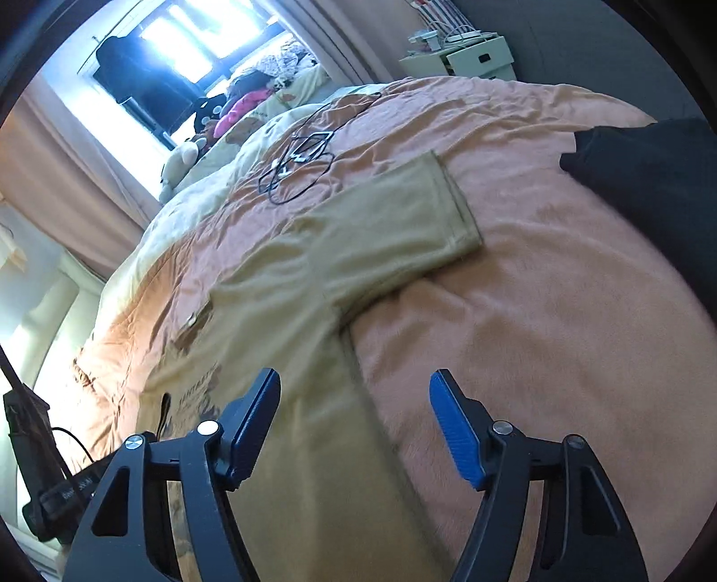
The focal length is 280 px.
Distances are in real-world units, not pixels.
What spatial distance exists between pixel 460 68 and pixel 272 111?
0.915m

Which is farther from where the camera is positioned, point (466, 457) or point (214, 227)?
point (214, 227)

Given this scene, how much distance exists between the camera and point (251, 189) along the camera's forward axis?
0.637 m

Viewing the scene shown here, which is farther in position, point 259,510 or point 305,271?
point 305,271

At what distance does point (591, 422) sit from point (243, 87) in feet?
5.825

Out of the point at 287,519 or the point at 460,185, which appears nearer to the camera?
the point at 287,519

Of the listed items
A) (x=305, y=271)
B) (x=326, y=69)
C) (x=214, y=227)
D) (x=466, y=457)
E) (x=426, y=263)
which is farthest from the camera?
(x=326, y=69)

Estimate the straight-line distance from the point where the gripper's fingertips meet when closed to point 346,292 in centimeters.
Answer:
11.7

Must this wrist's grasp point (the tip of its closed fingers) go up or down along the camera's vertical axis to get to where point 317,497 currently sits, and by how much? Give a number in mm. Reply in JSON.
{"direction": "down", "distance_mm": 85}

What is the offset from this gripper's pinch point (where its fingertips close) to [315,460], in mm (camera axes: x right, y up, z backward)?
(-28, -65, -37)

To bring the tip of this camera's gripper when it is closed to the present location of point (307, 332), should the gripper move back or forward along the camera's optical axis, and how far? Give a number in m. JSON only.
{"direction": "forward", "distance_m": 0.107}

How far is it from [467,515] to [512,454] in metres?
0.081

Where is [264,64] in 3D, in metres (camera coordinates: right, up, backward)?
(-0.487, 1.250, -1.062)

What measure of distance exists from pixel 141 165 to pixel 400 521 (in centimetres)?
196.3

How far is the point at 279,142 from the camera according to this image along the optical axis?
0.669 meters

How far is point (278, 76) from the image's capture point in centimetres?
108.7

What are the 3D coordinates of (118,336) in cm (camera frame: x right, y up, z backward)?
(-91.2, -12.6, -81.3)

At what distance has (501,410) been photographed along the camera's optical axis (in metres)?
0.132

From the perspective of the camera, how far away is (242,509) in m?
0.167

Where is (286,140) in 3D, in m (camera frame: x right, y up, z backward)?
(-0.186, 0.428, -0.655)

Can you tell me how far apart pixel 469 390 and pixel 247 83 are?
5.598 feet

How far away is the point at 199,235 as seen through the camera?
0.709m

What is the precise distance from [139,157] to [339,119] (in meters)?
1.551

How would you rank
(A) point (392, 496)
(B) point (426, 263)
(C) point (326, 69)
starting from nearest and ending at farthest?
(A) point (392, 496)
(B) point (426, 263)
(C) point (326, 69)

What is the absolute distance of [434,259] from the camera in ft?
0.672

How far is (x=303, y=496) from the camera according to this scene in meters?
0.154

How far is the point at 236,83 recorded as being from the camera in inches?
44.42
